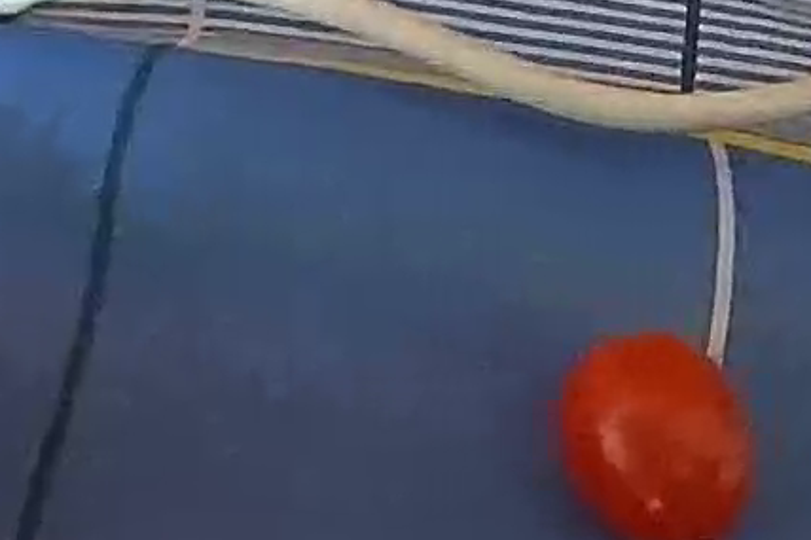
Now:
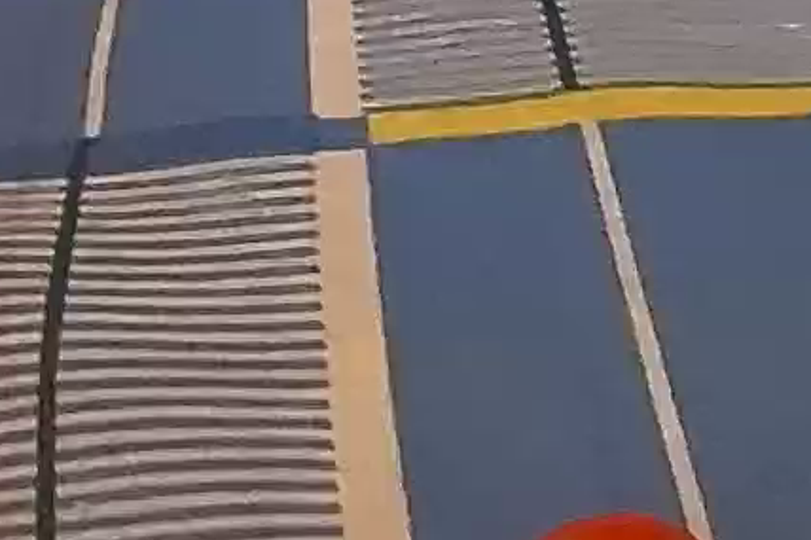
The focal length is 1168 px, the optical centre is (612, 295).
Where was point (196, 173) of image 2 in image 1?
out of view
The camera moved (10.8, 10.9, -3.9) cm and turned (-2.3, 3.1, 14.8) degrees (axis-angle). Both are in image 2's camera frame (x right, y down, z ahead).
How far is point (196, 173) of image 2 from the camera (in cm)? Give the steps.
Same point in image 1: out of view, so can't triangulate
Estimated depth ≈ 16.4 cm
